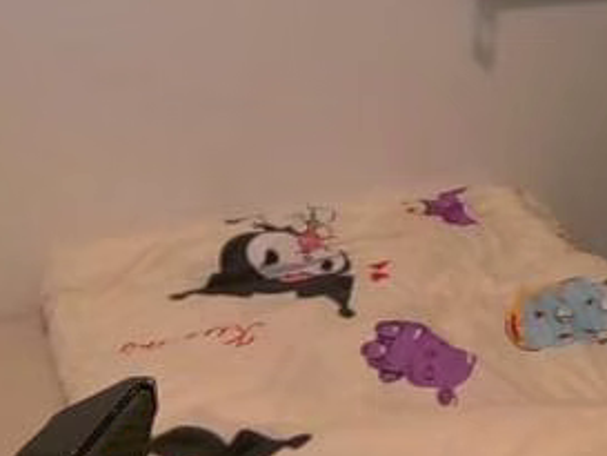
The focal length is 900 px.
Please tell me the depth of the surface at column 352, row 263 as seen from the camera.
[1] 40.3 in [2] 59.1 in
1

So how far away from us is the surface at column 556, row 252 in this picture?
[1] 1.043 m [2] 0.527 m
1

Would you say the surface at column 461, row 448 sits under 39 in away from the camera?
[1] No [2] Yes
2

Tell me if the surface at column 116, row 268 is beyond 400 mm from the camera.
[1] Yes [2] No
1

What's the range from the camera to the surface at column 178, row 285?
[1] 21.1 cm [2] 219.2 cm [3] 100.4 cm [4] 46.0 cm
3

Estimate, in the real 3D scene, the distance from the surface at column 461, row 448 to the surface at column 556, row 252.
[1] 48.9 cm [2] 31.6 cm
1

